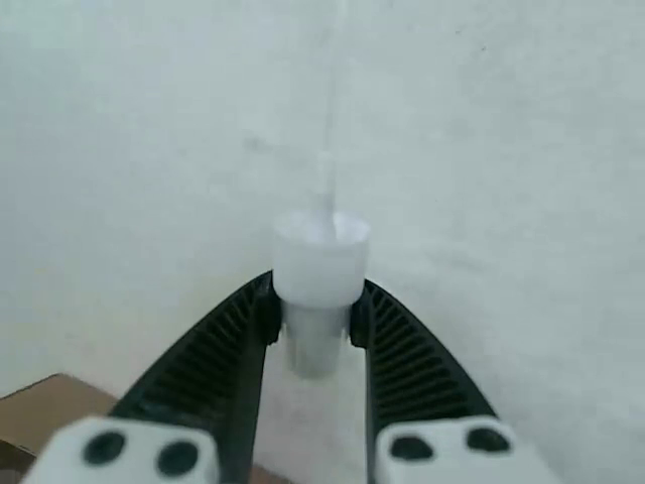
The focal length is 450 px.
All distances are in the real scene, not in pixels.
Between the spot at pixel <302, 118> and the spot at pixel <610, 268>, the distance is 0.130 metres.
In terms of distance to the camera, between the spot at pixel <302, 118> and the spot at pixel <90, 339> the larger belongs to the spot at pixel <90, 339>.
The spot at pixel <365, 198> lies at roughly 0.187 metres from the camera.
Seen from the camera, the spot at pixel <610, 268> lies at a depth of 0.159 metres.
The distance of the spot at pixel <90, 339> from the spot at pixel <365, 198> is about 0.178 metres.
Between the spot at pixel <125, 439> and the spot at pixel <258, 291>, the one that comes first in depth is the spot at pixel <125, 439>.
